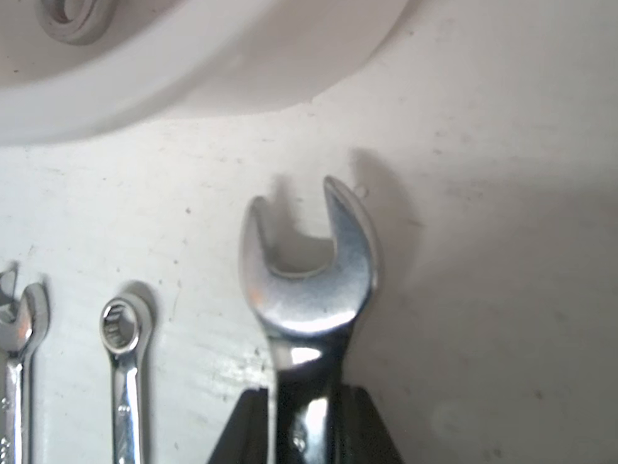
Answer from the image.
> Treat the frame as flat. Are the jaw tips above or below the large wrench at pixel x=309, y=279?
below
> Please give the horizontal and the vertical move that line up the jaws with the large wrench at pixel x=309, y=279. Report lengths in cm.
0.2 right / 2.8 up
